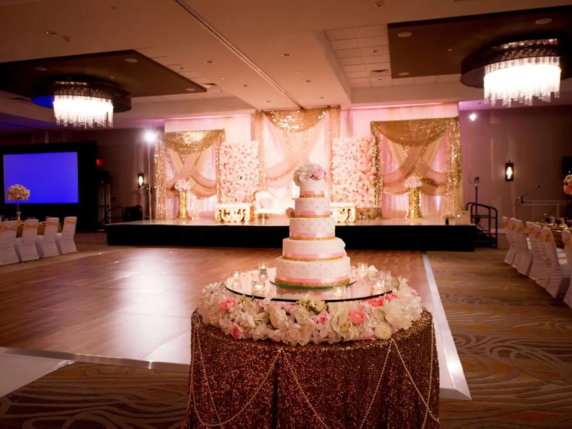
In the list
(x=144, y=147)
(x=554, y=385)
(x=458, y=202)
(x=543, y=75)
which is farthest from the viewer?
(x=144, y=147)

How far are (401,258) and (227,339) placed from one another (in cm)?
646

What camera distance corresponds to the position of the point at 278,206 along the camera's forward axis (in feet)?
39.0

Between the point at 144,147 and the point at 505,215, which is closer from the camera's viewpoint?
the point at 505,215

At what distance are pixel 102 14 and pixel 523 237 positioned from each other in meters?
6.36

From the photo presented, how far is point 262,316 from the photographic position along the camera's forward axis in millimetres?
2048

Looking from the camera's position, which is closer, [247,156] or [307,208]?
[307,208]

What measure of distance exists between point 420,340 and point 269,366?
2.37 feet

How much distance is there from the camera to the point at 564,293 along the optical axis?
5.03 m

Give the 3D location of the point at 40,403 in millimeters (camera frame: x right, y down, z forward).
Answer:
(-1540, 1183, 2825)

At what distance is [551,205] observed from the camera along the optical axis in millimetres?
12328

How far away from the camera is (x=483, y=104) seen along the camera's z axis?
38.4ft

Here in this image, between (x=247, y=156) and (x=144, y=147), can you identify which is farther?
(x=144, y=147)

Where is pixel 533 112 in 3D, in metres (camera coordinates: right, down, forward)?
(6.96, -2.87, 12.30)

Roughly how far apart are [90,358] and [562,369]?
351 cm

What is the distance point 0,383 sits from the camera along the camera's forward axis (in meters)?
3.13

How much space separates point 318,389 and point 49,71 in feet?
28.8

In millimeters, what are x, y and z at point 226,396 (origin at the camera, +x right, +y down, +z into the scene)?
(-268, 822, 2008)

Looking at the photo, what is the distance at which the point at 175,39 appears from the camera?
627 centimetres

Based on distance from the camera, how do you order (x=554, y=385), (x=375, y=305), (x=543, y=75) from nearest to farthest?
(x=375, y=305) → (x=554, y=385) → (x=543, y=75)

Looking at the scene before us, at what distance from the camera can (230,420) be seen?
1.98 meters

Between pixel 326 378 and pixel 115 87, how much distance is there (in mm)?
9453

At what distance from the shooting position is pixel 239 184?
1263 cm
